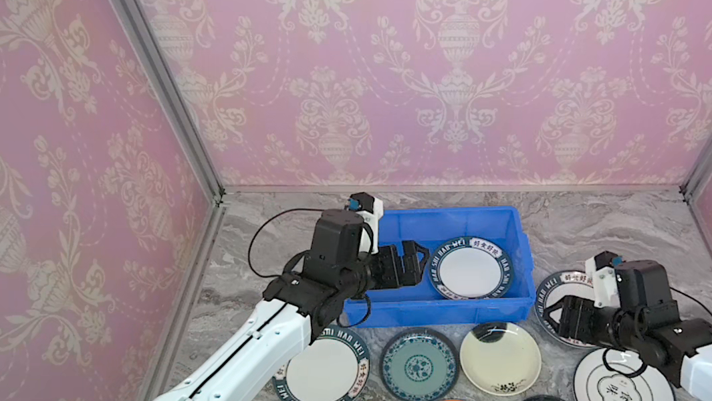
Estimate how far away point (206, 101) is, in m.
1.084
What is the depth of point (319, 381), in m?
0.917
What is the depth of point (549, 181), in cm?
126.4
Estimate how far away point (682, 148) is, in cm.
119.0
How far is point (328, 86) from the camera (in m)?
1.049
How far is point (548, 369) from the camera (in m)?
0.937
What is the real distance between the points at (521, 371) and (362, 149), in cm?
62.1
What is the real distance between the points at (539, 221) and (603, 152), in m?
0.227
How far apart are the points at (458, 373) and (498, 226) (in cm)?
34.8
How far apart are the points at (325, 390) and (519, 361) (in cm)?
36.4
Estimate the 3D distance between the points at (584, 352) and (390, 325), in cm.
37.8
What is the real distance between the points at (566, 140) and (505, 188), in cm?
19.1
